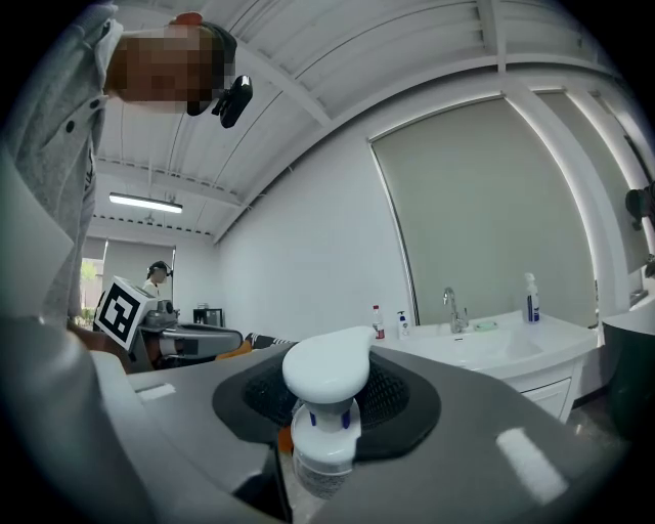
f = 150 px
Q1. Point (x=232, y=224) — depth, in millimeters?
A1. I'd estimate 2800 mm.

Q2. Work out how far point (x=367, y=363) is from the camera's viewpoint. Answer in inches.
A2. 2.8 in.

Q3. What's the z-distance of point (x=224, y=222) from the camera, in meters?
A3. It's about 2.762 m away.

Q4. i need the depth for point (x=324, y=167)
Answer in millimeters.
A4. I'd estimate 1430 mm.

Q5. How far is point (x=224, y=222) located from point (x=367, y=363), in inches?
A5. Straight line: 139.9 in.

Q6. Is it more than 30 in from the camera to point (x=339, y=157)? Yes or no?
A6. yes

